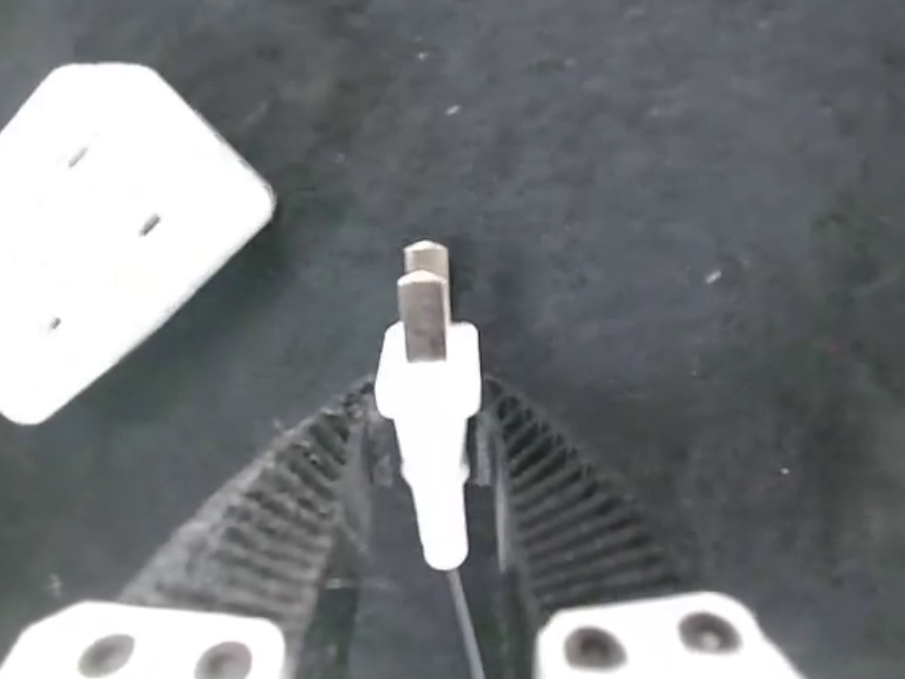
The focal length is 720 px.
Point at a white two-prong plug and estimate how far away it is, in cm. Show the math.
Position in the image: (428, 479)
Edges: (428, 241), (428, 563)
Size in pixels = 563 - 241 = 322 px
Actual size ~ 5.4 cm
Depth = focal length * actual size / size in pixels = 720 * 5.4 / 322 = 12.1 cm
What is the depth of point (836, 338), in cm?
11.6
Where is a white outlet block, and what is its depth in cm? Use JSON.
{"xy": [102, 241], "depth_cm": 9.4}
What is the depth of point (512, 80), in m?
0.105
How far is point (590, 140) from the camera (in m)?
0.108
